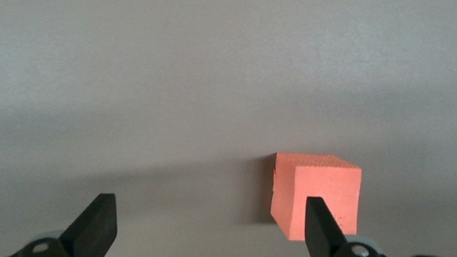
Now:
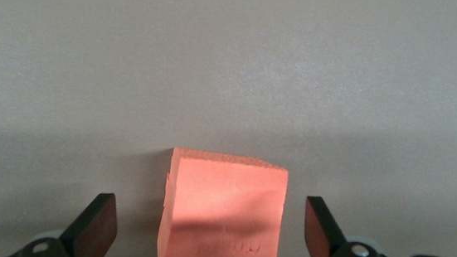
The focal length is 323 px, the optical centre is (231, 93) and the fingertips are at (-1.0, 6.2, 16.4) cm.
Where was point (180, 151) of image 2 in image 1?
[284, 155]
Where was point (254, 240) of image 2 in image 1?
[342, 212]
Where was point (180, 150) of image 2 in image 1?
[283, 154]
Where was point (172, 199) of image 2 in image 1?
[288, 190]
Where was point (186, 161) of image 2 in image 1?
[299, 168]
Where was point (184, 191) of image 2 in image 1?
[299, 186]
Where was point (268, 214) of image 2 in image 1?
[350, 196]
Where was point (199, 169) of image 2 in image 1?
[307, 172]
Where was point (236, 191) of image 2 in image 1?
[330, 183]
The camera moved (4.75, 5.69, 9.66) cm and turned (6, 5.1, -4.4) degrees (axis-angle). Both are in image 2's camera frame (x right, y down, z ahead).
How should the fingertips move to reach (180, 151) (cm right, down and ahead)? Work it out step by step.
Same point in image 1: (284, 155)
Lens distortion: small
Without the rotation = (284, 155) rotated by (-6, -5.1, 4.4) degrees = (250, 193)
Disparity in x = 250 - 180 = 70 px
Pixels from centre = 250 - 231 = 19 px
Depth = (focal length * move right - pixels from centre * move ahead) / disparity = (323 * 4.75 - 19 * 9.66) / 70 = (1534.25 - 183.54) / 70 = 1350.71 / 70 = 19.3 cm
Right of the camera = (x - centre x) * depth / focal length = (180 - 231) * 19.3 / 323 = -3.0 cm
Down from the camera = (y - centre y) * depth / focal length = (151 - 93) * 19.3 / 323 = 3.5 cm
Offset = (right, down, depth) - fingertips = (-3.0, 3.5, 19.3) - (-1.0, 6.2, 16.4) = (-2.0, -2.7, 2.9) cm
Is that point where the fingertips would close? no
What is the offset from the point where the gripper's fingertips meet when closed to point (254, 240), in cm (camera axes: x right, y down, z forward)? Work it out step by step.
Same point in image 1: (342, 212)
Lens distortion: small
Without the rotation = (342, 212) rotated by (-6, -5.1, 4.4) degrees = (304, 256)
Disparity in x = 304 - 254 = 50 px
Pixels from centre = 304 - 231 = 73 px
Depth = (focal length * move right - pixels from centre * move ahead) / disparity = (323 * 4.75 - 73 * 9.66) / 50 = (1534.25 - 705.18) / 50 = 829.07 / 50 = 16.6 cm
Right of the camera = (x - centre x) * depth / focal length = (254 - 231) * 16.6 / 323 = 1.2 cm
Down from the camera = (y - centre y) * depth / focal length = (240 - 93) * 16.6 / 323 = 7.6 cm
Offset = (right, down, depth) - fingertips = (1.2, 7.6, 16.6) - (-1.0, 6.2, 16.4) = (2.2, 1.4, 0.2) cm
Is that point where the fingertips would close? maybe
